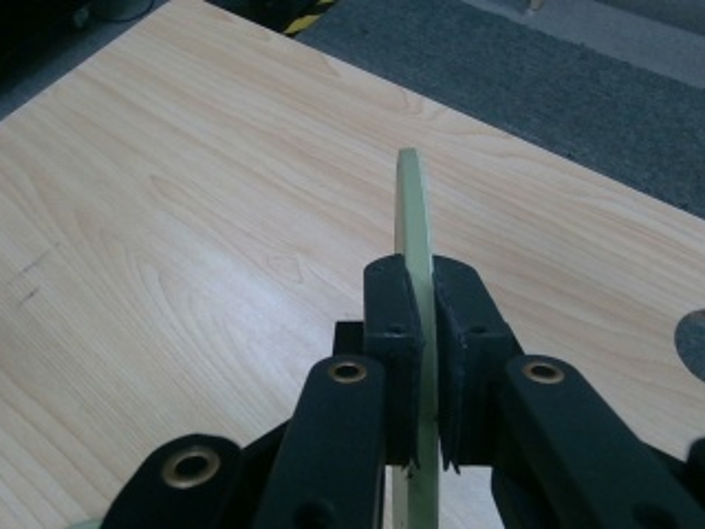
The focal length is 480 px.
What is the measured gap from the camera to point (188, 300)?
318mm

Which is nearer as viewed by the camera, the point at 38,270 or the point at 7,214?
the point at 38,270

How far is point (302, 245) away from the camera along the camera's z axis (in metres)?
0.330

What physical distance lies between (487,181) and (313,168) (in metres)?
0.129

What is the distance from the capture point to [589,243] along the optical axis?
310mm

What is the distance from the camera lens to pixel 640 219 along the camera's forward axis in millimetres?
314

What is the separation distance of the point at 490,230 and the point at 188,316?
0.207 m

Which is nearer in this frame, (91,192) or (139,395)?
(139,395)

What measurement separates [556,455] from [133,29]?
1.756 ft

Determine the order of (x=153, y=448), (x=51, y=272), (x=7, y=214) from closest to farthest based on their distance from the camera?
1. (x=153, y=448)
2. (x=51, y=272)
3. (x=7, y=214)

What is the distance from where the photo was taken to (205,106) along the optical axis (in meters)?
0.405

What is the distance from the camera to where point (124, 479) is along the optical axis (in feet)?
0.880

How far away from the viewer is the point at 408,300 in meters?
0.088

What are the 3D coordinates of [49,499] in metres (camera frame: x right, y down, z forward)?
(-0.165, 0.128, 0.267)

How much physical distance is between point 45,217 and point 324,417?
1.247ft

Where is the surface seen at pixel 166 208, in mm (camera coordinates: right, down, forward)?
(-136, -41, 357)

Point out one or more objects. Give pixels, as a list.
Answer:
- plate (413, 221)

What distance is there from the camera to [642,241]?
1.005ft
